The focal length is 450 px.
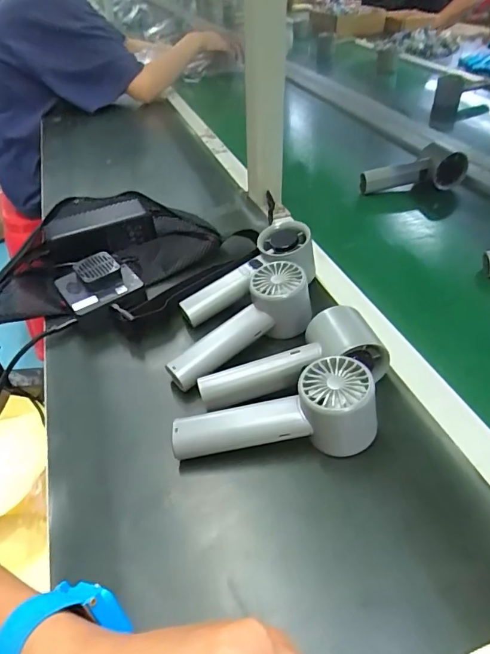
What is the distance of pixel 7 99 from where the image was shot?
1.065m

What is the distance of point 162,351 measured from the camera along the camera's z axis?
0.461 m

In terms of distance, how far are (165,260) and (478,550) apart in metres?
0.431

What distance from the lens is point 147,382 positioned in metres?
0.436

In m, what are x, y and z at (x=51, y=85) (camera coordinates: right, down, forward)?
(-0.466, -0.581, 1.091)

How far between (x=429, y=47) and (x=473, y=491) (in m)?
1.512

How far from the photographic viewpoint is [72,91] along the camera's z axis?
1100 millimetres

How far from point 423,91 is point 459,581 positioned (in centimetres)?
134.7

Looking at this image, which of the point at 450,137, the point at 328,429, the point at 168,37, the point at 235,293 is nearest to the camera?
the point at 328,429

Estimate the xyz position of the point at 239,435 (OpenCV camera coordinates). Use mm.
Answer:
(-4, 83, 346)

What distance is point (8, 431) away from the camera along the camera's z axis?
815 mm

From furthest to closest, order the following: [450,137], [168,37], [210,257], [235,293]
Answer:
[168,37] → [450,137] → [210,257] → [235,293]

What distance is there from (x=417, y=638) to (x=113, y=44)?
124.9 centimetres

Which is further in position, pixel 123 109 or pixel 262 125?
pixel 123 109

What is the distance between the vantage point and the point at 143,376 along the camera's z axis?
44.2 centimetres

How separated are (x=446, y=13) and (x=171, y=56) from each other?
145.3cm

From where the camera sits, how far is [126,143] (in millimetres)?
989

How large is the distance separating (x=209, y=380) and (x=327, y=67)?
158.1cm

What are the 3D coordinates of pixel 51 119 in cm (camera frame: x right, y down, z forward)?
(-45.1, -48.3, 105.8)

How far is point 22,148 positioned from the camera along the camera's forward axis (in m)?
1.096

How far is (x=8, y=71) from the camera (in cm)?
108.6

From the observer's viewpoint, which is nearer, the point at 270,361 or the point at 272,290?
the point at 270,361

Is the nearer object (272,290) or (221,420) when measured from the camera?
(221,420)
